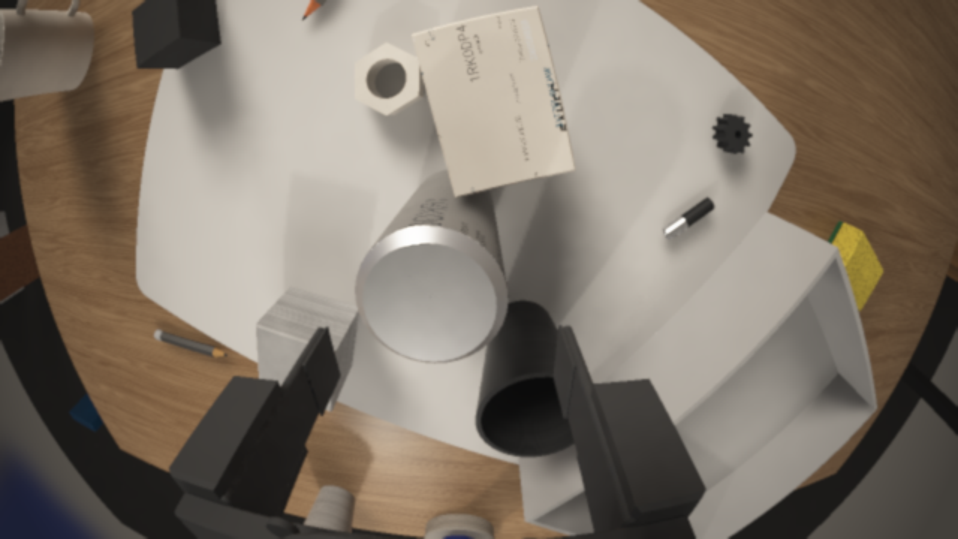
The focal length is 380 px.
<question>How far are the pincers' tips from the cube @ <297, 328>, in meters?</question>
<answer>0.165 meters</answer>
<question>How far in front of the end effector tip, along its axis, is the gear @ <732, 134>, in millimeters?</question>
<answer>141 millimeters</answer>
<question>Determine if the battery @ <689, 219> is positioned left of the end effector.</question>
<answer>no</answer>
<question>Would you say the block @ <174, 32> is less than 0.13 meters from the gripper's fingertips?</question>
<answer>no</answer>
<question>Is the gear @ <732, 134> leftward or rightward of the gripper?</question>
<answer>right</answer>
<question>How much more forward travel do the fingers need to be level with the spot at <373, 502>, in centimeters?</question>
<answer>15.5 centimeters</answer>
